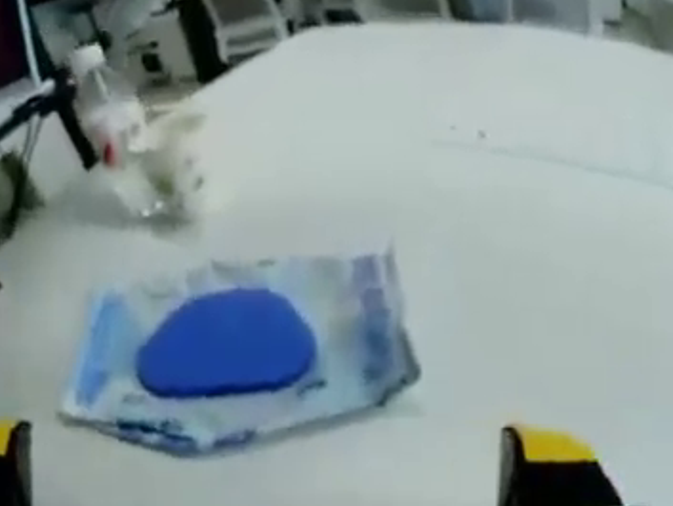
camera depth of the paper cup at (x=174, y=168)	30.6 cm
distance from the paper cup at (x=174, y=168) to the spot at (x=90, y=304)	13.3 cm
measured depth of the spot at (x=84, y=27)	394.0 cm
camera-nearest of the thin white strip at (x=565, y=159) and the spot at (x=502, y=6)	The thin white strip at (x=565, y=159)
